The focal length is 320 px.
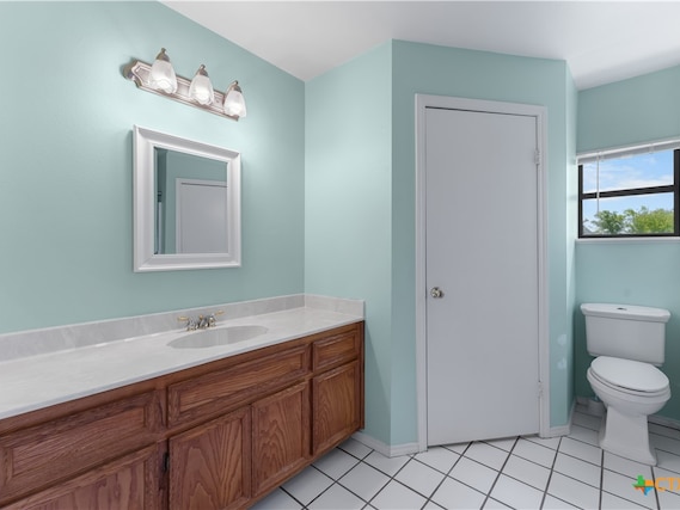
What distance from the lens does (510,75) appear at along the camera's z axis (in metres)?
2.03

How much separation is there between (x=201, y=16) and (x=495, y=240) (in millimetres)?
2101

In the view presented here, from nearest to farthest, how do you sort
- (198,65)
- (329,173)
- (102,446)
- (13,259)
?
(102,446)
(13,259)
(198,65)
(329,173)

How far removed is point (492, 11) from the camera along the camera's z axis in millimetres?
1662

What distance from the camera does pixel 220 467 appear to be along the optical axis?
133cm

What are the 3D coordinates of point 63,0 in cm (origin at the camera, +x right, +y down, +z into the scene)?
(-113, -105, 137)

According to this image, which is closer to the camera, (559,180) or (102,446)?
(102,446)

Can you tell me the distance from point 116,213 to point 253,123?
0.97 metres

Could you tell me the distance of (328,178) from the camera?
7.39 feet

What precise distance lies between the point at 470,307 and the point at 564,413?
3.24 feet

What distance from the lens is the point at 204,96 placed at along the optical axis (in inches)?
67.3

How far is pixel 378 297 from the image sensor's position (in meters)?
1.97

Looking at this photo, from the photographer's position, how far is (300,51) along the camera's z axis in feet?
6.69

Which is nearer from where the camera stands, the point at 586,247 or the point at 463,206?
the point at 463,206

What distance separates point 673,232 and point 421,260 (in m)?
1.93

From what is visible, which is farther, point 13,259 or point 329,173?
point 329,173

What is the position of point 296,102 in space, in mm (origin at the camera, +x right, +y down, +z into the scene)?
(-303, -1096, 2328)

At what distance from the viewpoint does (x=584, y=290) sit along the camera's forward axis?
2433 millimetres

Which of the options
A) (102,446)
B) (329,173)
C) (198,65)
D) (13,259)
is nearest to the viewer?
(102,446)

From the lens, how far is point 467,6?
163 centimetres

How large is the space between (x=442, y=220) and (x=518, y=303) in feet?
2.41

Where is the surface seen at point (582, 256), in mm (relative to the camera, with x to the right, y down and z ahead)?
(1894, 11, 2434)

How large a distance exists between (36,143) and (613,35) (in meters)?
2.97
